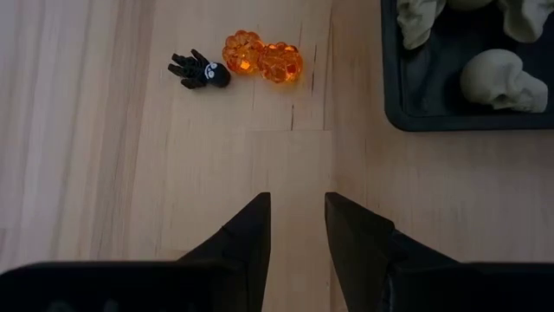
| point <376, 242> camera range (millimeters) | 67 |
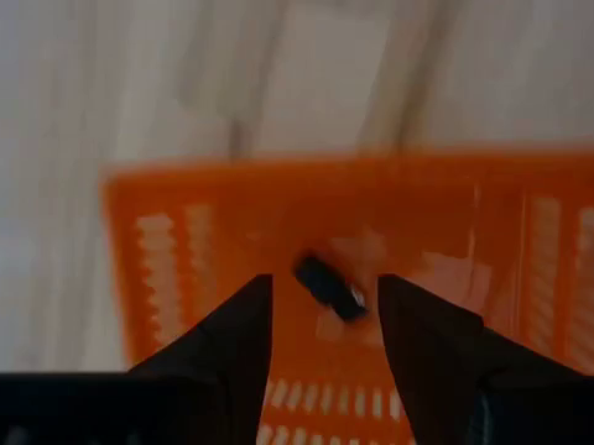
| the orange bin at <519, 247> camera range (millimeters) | 152 |
